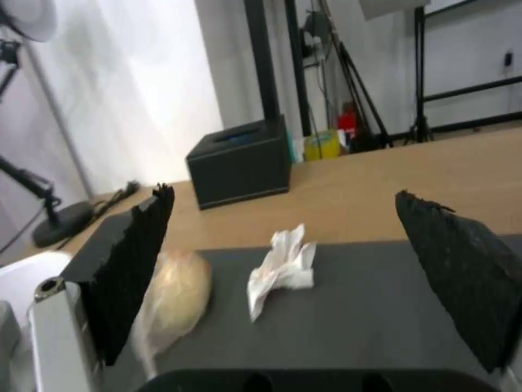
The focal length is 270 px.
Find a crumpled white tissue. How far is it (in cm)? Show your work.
Pixel: (283, 268)
Edges: (247, 287), (316, 246)
Size in the image = √((316 − 247)² + (287 − 246)²) = 80 px
True size ≈ 9.8 cm
Depth = focal length × true size ÷ size in the image = 270 × 9.8 ÷ 80 = 33.1 cm
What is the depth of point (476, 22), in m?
2.220
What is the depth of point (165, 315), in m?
0.310
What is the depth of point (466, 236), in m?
0.083
